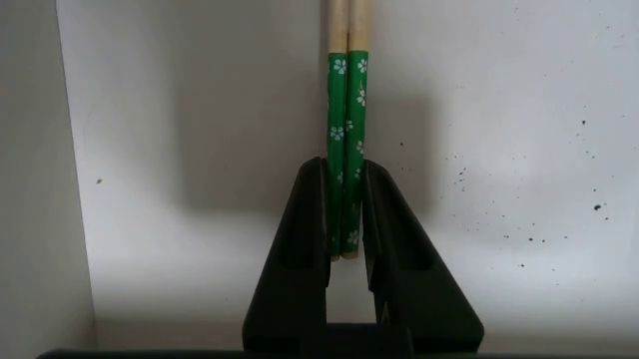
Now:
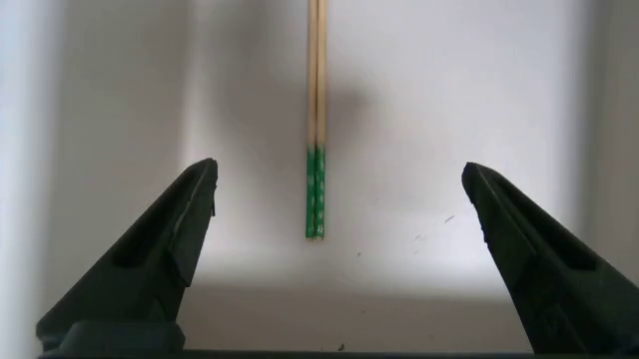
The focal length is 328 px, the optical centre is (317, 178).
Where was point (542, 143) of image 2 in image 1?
out of view
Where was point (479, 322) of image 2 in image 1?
out of view
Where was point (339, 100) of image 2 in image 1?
out of view
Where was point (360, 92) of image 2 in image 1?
out of view
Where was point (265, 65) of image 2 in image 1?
out of view
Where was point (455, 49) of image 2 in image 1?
out of view
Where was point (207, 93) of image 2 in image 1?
out of view
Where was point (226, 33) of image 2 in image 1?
out of view
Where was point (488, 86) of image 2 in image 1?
out of view
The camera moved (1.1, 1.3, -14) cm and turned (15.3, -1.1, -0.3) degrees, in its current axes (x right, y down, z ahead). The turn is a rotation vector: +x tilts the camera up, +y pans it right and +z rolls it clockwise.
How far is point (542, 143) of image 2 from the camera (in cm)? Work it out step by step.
Same point in image 1: out of view, so can't triangulate
Estimated depth ≈ 26.4 cm
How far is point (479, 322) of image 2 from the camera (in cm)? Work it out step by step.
Same point in image 1: out of view, so can't triangulate
Estimated depth ≈ 25.9 cm
